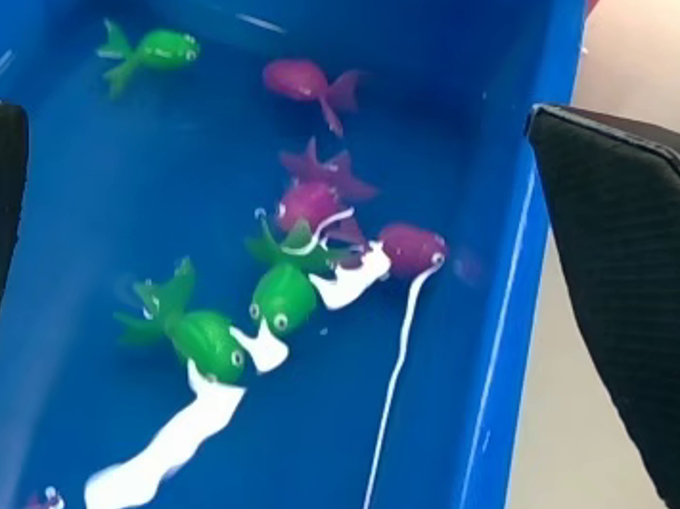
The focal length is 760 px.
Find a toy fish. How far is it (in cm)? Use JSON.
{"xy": [284, 299], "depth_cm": 21.6}
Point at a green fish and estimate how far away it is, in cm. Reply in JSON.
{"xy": [200, 333], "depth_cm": 20.8}
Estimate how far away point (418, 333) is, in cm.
22.0
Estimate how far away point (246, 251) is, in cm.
23.8
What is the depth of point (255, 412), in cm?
20.6
